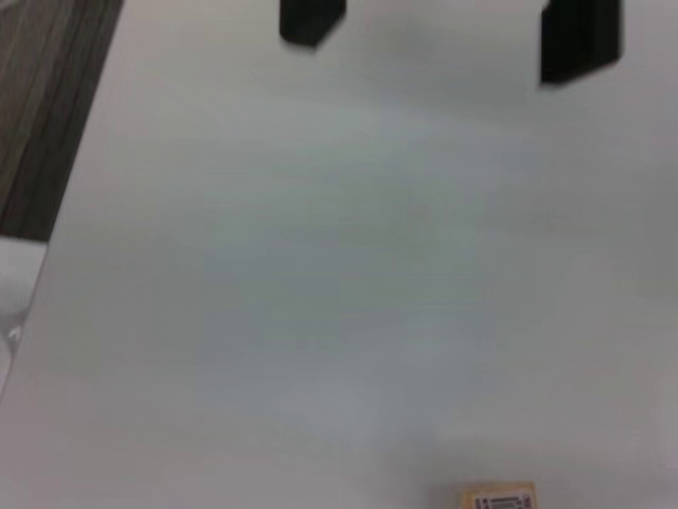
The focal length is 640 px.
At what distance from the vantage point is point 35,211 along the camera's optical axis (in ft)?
3.760

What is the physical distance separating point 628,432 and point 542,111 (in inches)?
4.69

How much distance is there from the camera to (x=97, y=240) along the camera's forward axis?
229mm

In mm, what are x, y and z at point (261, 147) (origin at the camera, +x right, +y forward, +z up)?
(-32, 241, 41)

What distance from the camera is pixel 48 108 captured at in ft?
3.980

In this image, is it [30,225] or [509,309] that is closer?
[509,309]

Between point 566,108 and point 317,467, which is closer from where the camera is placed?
point 317,467

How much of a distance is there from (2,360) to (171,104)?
1.437 ft

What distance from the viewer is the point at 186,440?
0.681 feet

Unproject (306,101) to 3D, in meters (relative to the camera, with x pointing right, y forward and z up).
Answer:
(-0.015, 0.247, 0.060)

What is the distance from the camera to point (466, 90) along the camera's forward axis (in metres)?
0.249

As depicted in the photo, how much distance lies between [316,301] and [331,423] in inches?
1.62

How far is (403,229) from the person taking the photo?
0.231 meters

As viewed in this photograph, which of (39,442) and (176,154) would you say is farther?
(176,154)

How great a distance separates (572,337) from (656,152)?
80mm

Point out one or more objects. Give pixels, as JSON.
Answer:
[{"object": "small tan eraser", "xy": [498, 496]}]

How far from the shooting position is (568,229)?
0.232 m

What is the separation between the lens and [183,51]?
0.254m
